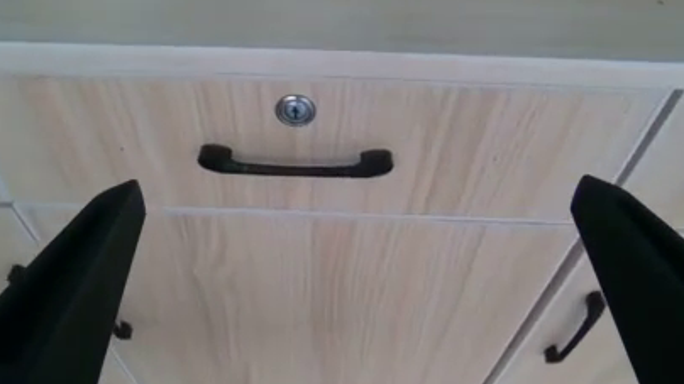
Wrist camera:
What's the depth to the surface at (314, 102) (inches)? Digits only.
14.2
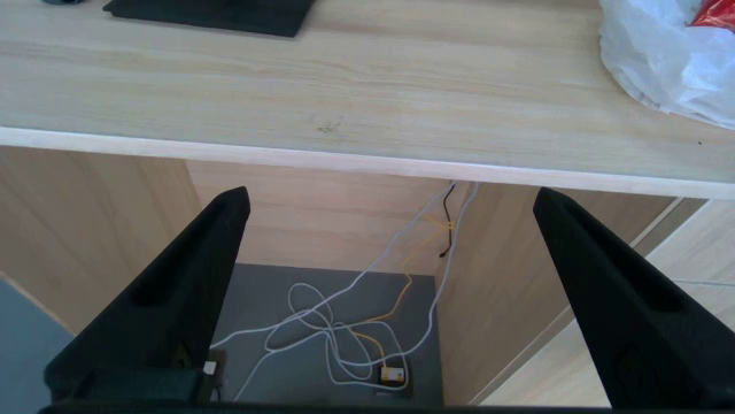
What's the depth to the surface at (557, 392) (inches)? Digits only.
29.4
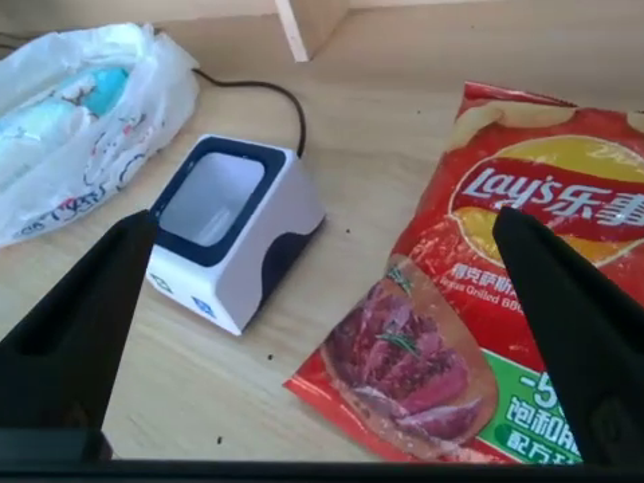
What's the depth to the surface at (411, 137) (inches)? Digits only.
14.1
